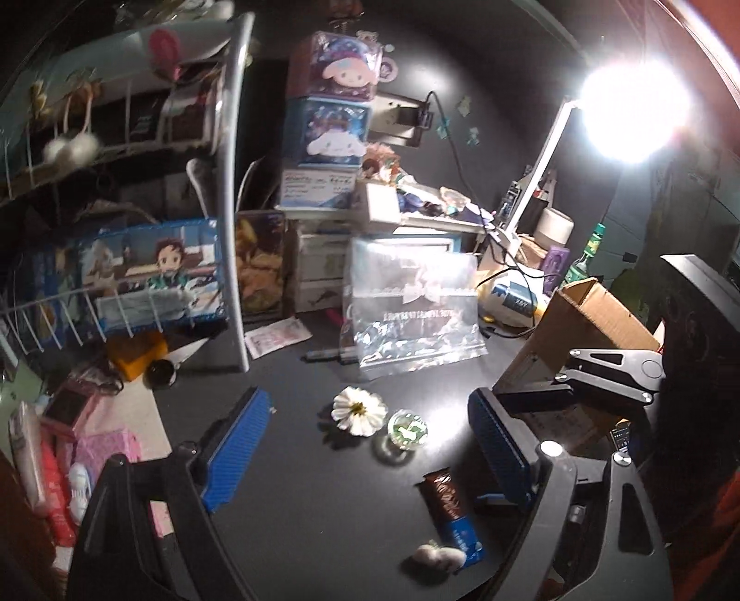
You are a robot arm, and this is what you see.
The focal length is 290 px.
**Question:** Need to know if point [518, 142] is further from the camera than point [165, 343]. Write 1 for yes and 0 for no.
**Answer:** 1

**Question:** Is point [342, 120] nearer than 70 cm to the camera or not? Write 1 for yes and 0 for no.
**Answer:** 1

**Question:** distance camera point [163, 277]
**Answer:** 23.5 cm.

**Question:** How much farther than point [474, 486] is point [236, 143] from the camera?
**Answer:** 10.1 cm.

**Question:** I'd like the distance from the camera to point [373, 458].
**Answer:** 26.4 cm.

